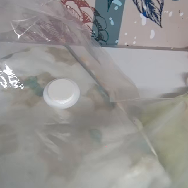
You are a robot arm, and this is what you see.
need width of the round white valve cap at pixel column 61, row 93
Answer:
2.4 inches
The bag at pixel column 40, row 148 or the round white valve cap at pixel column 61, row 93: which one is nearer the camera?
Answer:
The bag
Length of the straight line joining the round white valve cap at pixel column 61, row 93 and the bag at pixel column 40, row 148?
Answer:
3.6 inches
